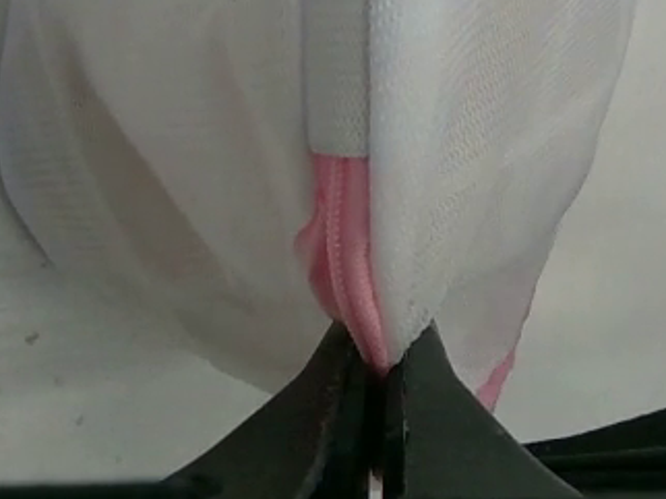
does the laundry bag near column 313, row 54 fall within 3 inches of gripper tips Yes
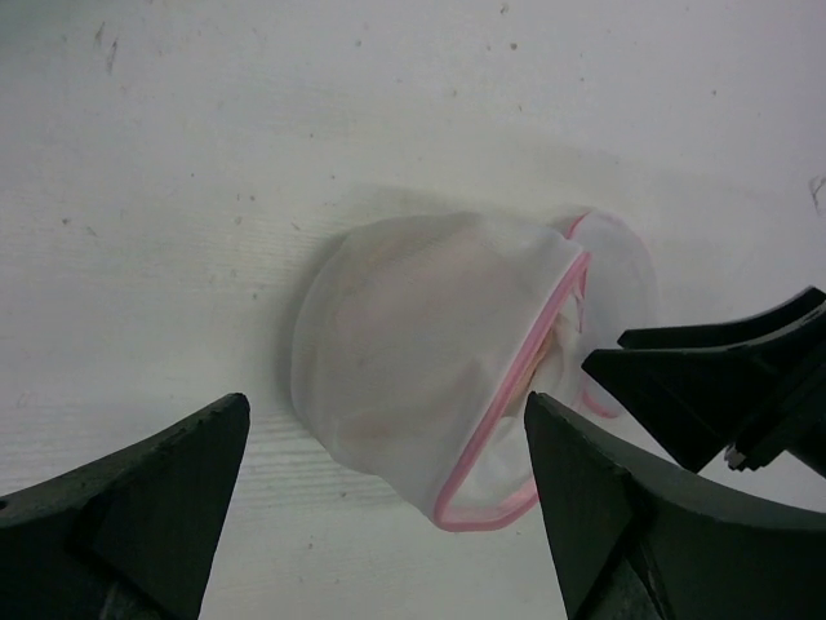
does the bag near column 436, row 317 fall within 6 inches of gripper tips Yes
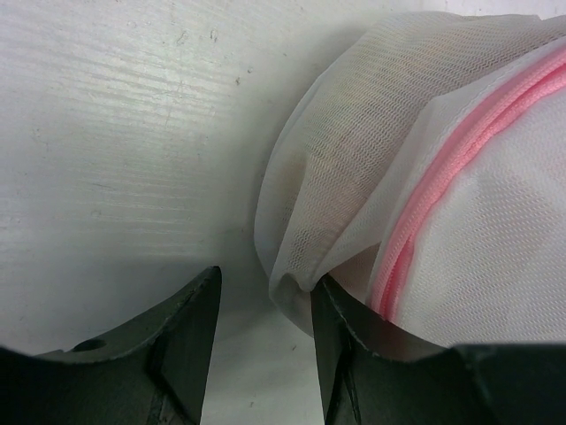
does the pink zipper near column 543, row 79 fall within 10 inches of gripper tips Yes
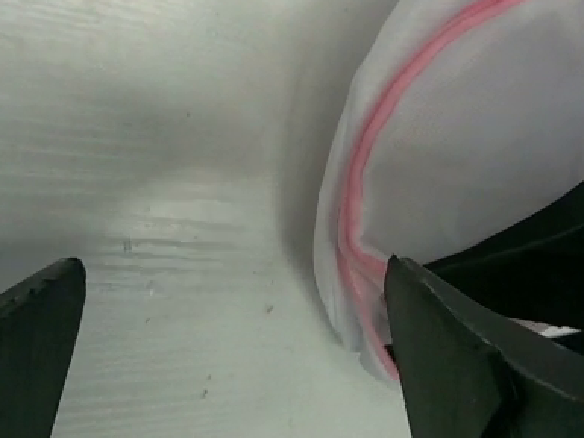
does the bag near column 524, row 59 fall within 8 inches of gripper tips Yes
